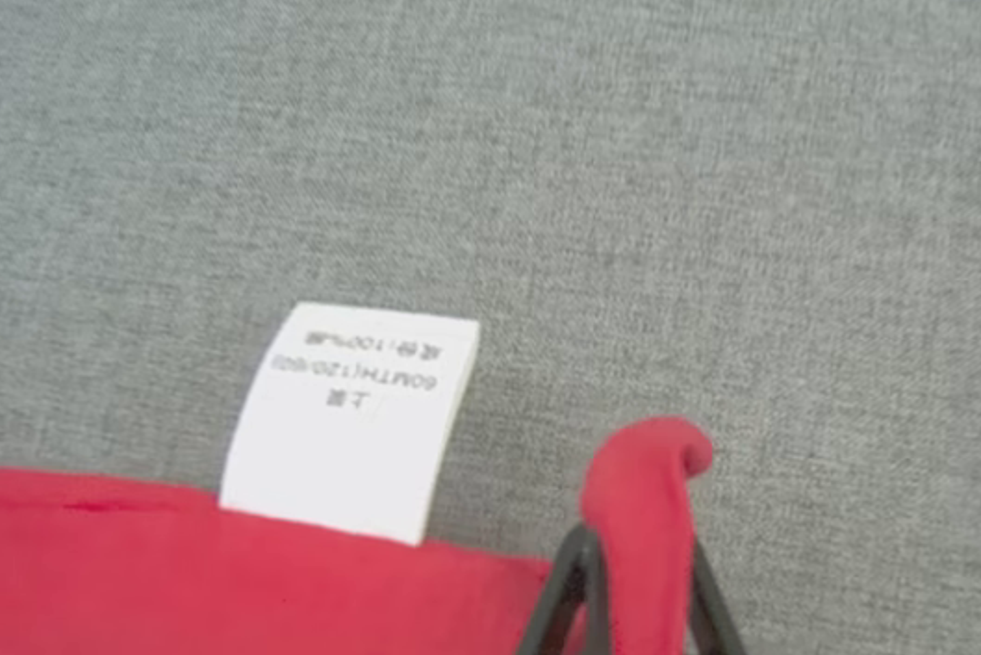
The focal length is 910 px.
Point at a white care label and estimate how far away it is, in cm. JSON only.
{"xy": [353, 420], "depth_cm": 11.3}
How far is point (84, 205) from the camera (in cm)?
18.2
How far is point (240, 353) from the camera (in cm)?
17.1
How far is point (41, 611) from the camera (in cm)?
14.5
